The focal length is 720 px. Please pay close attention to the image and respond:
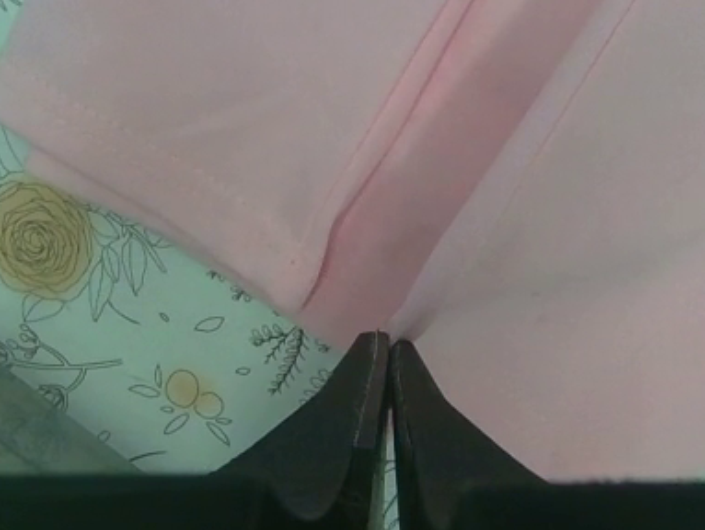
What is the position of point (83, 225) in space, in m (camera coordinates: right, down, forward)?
(-0.082, -0.012, 0.225)

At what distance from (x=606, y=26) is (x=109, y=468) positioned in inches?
7.94

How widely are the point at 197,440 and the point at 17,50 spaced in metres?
0.13

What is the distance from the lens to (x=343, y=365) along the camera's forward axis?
123 mm

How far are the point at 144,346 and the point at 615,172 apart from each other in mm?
150

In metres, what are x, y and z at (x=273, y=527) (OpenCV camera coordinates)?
(-0.004, 0.013, 0.037)

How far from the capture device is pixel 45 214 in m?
0.23

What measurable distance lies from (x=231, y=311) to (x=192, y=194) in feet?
0.12

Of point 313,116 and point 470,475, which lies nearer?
point 470,475

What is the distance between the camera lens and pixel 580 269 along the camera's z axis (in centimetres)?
18.7

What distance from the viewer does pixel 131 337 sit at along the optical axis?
0.757ft

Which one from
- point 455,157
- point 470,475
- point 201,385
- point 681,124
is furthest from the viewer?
point 201,385

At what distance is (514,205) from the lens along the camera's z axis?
0.606 feet

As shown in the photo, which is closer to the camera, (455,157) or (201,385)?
(455,157)

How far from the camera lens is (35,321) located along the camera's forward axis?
23.7 centimetres

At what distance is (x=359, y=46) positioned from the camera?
195mm

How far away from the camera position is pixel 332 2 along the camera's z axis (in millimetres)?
194

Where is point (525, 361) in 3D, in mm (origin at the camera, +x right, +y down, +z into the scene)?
(48, 27, 198)

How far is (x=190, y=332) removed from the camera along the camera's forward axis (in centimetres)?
22.6

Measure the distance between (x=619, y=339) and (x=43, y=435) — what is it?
0.605 ft

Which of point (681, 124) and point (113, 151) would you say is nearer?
point (681, 124)

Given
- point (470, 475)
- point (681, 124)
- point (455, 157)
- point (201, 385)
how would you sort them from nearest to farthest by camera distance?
1. point (470, 475)
2. point (681, 124)
3. point (455, 157)
4. point (201, 385)

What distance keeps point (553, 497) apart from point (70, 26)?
0.21 meters
